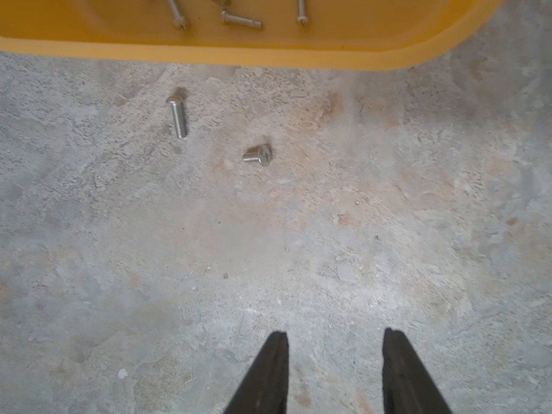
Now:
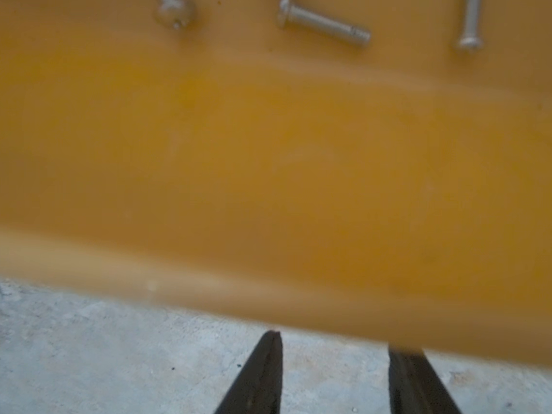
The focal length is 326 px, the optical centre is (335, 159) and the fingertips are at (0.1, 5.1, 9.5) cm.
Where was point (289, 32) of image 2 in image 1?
[228, 26]
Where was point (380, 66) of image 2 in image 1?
[269, 37]
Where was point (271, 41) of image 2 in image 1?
[222, 32]
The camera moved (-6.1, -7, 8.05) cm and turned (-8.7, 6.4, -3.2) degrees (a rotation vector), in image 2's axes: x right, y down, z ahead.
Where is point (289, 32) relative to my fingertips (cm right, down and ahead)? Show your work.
Match in image 1: (228, 26)
Lens distortion: small
Corrected for the turn = (228, 26) rotated by (8.7, -6.4, 3.2) degrees = (185, -52)
Shift in x = 185 - 289 = -104 px
Pixels from centre = 185 - 335 = -150 px
Depth = (focal length * move right - pixels from centre * move ahead) / shift = (326 * (-6.1) - (-150) * 8.05) / (-104) = (-1988.6 - (-1207.5)) / (-104) = -781.1 / (-104) = 7.5 cm
Right of the camera ≈ -1.1 cm
Down from the camera ≈ -2.7 cm
Offset = (right, down, depth) - fingertips = (-1.1, -2.7, 7.5) - (0.1, 5.1, 9.5) = (-1.2, -7.8, -2.0) cm
Would the fingertips close on that exact spot? no
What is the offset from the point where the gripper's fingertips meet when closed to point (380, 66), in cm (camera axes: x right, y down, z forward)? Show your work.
Match in image 1: (269, 37)
Lens distortion: small
Corrected for the turn = (269, 37) rotated by (8.7, -6.4, 3.2) degrees = (233, -33)
Shift in x = 233 - 380 = -147 px
Pixels from centre = 233 - 335 = -102 px
Depth = (focal length * move right - pixels from centre * move ahead) / shift = (326 * (-6.1) - (-102) * 8.05) / (-147) = (-1988.6 - (-821.1)) / (-147) = -1167.5 / (-147) = 7.9 cm
Right of the camera ≈ 1.1 cm
Down from the camera ≈ -2.1 cm
Offset = (right, down, depth) - fingertips = (1.1, -2.1, 7.9) - (0.1, 5.1, 9.5) = (1.0, -7.2, -1.6) cm
Would the fingertips close on that exact spot? no
